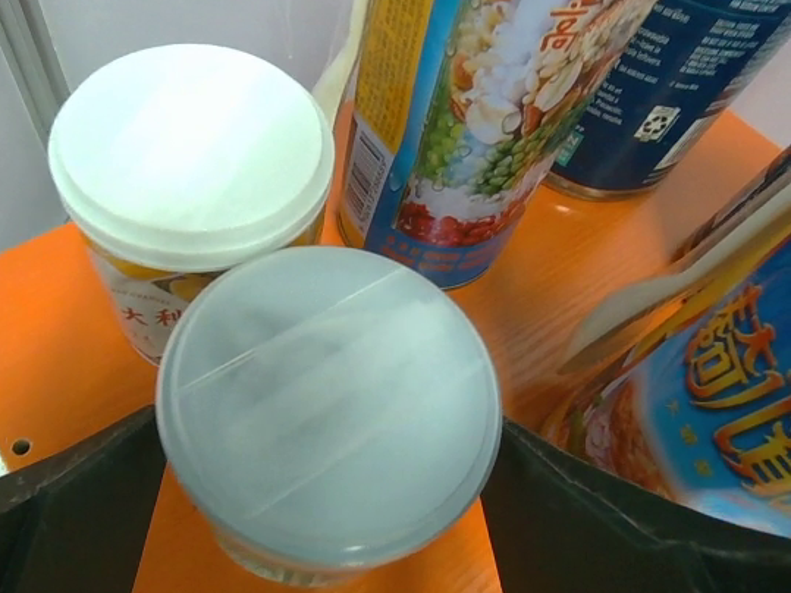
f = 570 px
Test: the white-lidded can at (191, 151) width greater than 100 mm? no
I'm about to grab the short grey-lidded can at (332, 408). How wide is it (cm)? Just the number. 6.6
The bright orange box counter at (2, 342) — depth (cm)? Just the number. 18.1
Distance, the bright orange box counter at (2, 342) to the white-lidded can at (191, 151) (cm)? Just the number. 10.0
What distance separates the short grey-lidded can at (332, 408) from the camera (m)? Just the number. 0.109
